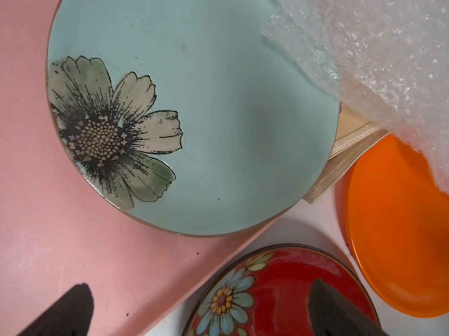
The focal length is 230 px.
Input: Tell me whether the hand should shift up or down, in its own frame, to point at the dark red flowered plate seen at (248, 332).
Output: down
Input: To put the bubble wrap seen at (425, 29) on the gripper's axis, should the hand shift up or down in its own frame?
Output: up
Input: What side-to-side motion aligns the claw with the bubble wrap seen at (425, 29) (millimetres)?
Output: right 152
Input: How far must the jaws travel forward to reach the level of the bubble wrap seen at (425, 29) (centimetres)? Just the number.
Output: 11.5
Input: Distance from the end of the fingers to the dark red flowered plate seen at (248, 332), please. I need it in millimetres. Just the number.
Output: 102
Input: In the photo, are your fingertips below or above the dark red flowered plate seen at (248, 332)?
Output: above
